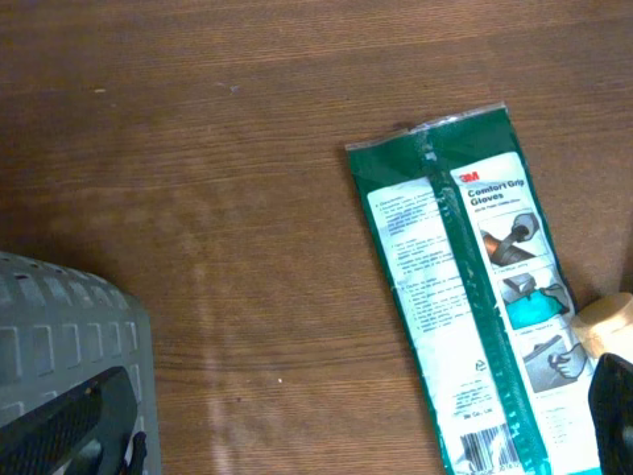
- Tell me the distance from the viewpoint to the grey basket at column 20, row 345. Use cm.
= 21.5
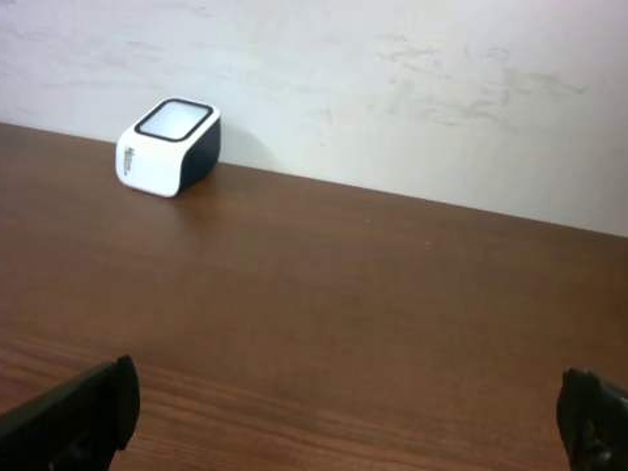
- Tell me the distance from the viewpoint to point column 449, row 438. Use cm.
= 27.9
